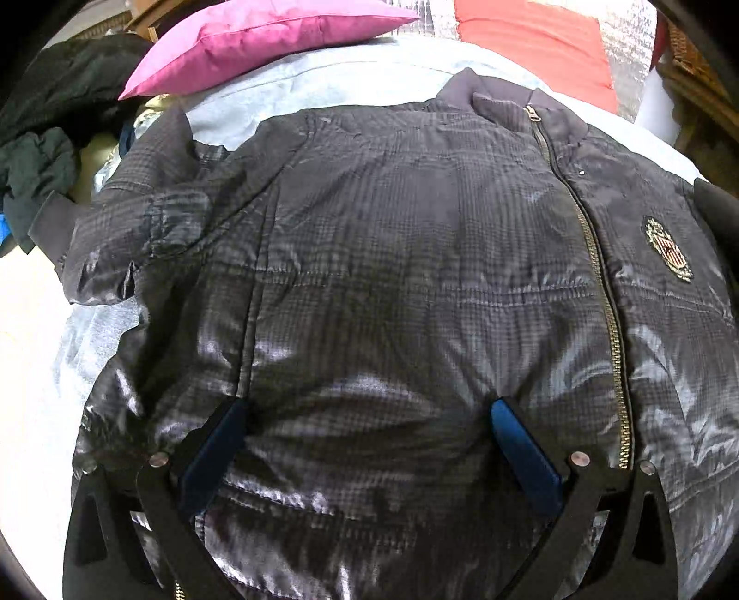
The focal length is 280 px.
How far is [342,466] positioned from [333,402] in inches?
0.98

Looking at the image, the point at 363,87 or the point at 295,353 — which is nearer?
the point at 295,353

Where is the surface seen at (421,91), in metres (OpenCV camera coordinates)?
(0.063, -0.268, 0.253)

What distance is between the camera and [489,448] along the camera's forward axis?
93 mm

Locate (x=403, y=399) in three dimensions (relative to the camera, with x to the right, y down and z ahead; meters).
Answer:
(0.013, 0.031, 0.102)

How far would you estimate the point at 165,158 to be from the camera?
0.428 feet

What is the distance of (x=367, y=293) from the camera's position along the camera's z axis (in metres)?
0.120

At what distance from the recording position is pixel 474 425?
0.098 metres

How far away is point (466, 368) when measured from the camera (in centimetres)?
10.6

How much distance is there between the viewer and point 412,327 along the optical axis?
114 mm

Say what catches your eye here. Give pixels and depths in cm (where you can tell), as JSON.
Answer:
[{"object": "dark quilted jacket", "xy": [393, 231]}, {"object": "badge", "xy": [667, 249]}, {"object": "pink pillow", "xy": [259, 36]}, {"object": "red cushion", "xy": [530, 36]}, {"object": "grey blanket", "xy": [324, 79], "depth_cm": 26.9}]

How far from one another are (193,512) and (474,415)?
103 millimetres

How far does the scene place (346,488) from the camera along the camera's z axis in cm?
9.0

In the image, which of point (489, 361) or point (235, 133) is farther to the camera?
point (235, 133)

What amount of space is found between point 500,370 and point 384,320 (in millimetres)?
52

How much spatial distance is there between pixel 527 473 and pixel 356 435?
2.46 inches

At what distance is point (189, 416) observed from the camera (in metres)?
0.099

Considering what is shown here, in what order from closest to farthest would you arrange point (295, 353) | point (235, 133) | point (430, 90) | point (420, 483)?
point (420, 483) < point (295, 353) < point (430, 90) < point (235, 133)
